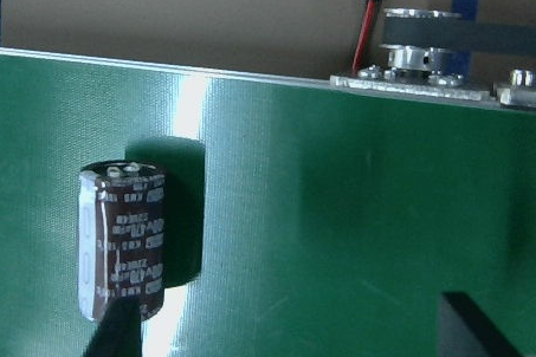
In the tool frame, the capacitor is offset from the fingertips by 55 millimetres to the left, 9 millimetres up and 31 millimetres forward.
